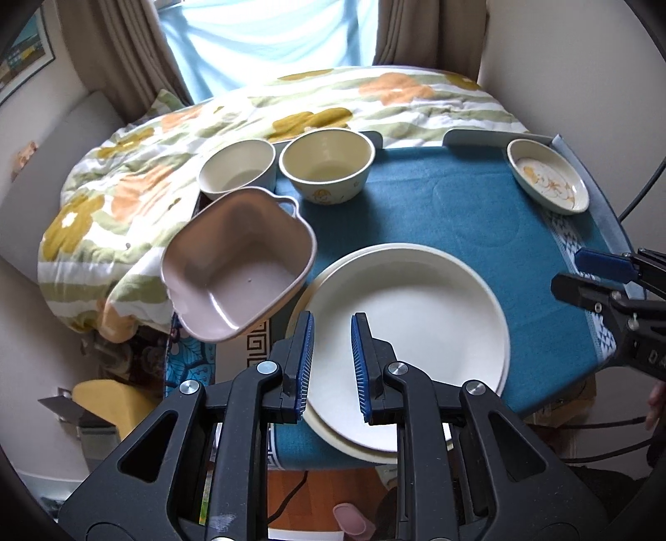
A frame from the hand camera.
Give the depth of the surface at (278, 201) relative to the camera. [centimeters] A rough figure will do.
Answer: 26 cm
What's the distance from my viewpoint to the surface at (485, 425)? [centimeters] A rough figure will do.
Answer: 5 cm
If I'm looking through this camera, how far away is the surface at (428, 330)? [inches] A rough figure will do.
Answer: 8 in
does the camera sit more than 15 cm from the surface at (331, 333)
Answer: Yes
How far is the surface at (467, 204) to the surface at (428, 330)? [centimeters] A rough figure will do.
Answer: 19 cm
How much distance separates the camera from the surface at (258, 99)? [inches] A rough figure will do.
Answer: 33 in
